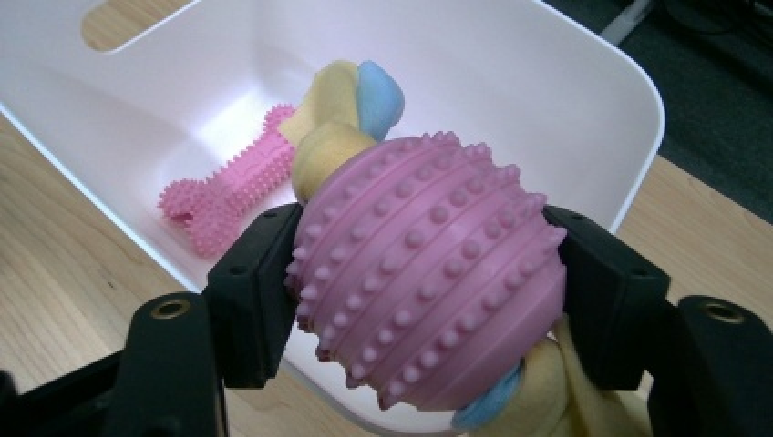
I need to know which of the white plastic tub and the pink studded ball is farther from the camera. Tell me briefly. Probably the white plastic tub.
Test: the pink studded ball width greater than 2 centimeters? yes
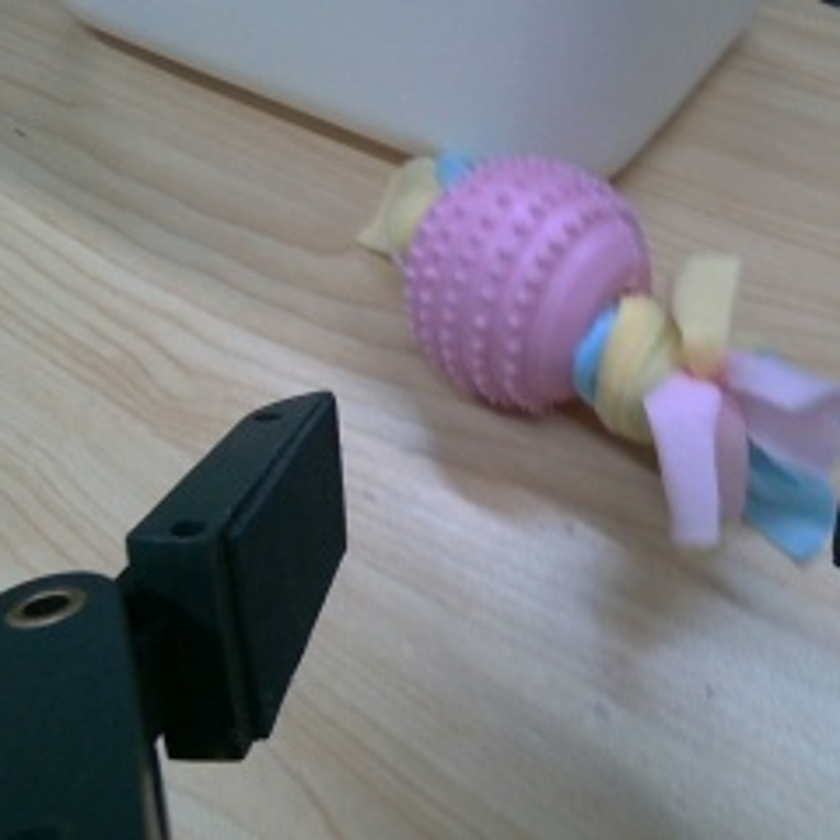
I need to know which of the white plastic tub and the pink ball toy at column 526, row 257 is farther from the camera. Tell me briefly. Probably the white plastic tub.
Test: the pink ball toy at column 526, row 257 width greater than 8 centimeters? no
